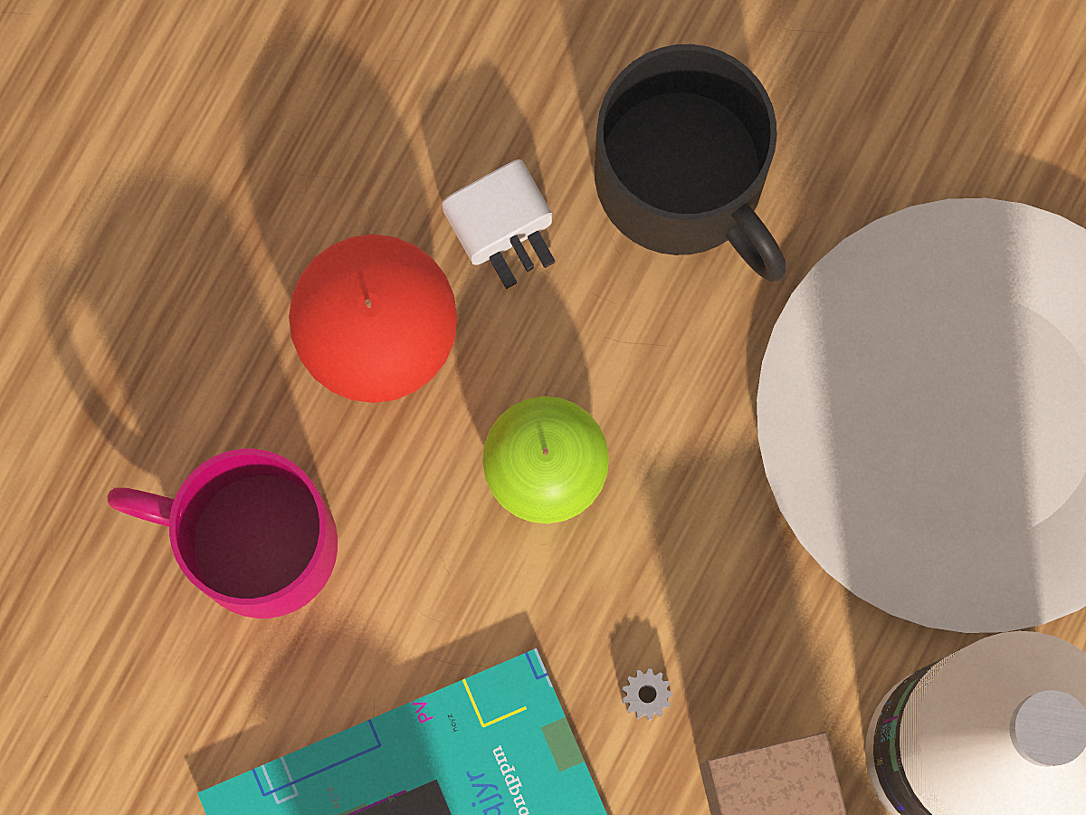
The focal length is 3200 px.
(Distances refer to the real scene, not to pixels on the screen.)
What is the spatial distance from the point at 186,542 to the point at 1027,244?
0.44 meters

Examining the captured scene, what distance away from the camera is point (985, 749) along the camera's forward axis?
1308mm

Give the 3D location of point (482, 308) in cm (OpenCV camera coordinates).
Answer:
(-3.0, -5.0, 160.9)

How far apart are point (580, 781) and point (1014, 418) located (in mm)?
283

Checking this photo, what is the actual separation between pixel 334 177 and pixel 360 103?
0.133 ft

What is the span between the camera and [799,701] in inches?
62.27

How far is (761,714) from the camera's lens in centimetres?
158.1

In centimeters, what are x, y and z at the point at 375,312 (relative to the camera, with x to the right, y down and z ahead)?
(-8.0, -4.5, 153.2)

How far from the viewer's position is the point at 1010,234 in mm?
1600

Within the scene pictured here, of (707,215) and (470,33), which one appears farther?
(470,33)

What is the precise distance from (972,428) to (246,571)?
369 millimetres

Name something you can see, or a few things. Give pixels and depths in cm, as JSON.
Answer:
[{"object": "charger", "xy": [500, 218], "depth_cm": 158.2}, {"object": "bottle", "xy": [985, 732], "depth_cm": 130.6}]

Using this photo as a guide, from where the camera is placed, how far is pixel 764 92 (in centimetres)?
153.2

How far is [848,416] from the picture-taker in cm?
159.7

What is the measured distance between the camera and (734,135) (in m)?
1.62

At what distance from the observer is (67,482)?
1597 mm
